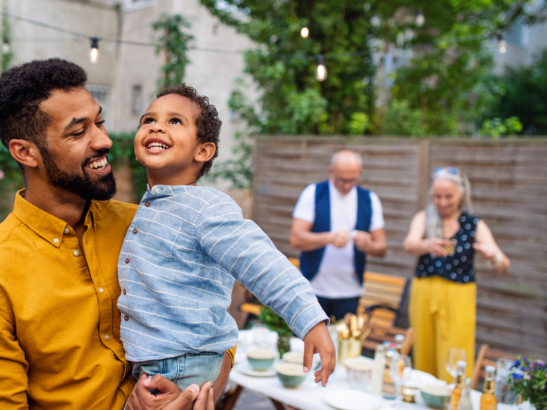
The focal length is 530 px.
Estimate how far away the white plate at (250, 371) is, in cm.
301.4
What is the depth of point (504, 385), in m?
2.643
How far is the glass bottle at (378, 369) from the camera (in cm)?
277.7
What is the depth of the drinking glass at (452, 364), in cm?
281.6
